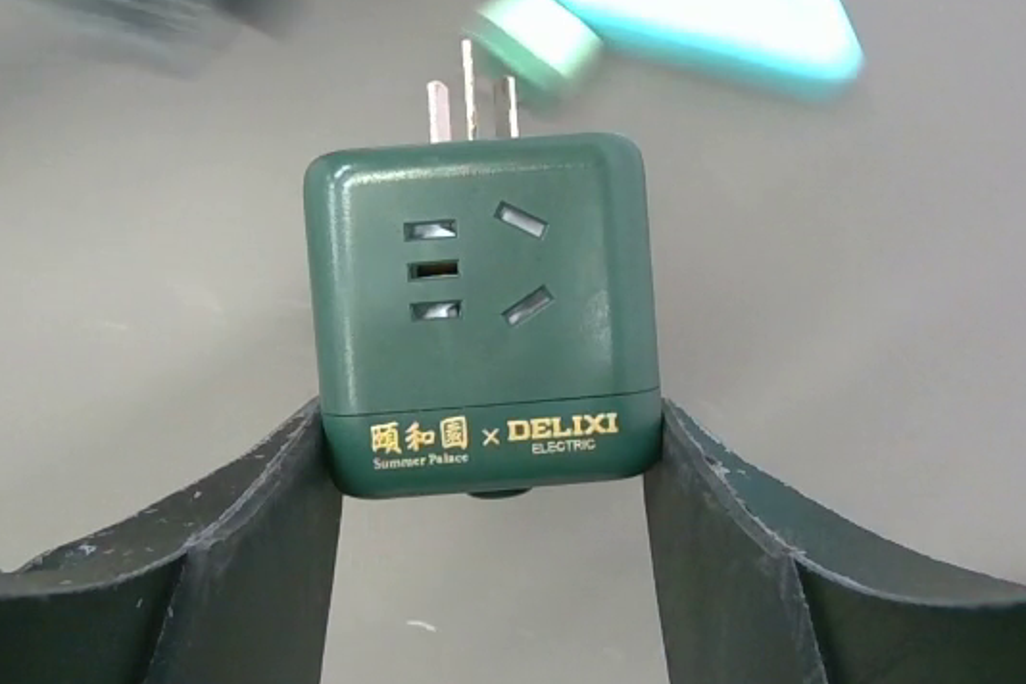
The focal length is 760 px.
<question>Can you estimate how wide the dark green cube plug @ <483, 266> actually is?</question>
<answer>About 54 millimetres across.</answer>
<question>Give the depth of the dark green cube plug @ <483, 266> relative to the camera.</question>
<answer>About 117 millimetres.</answer>
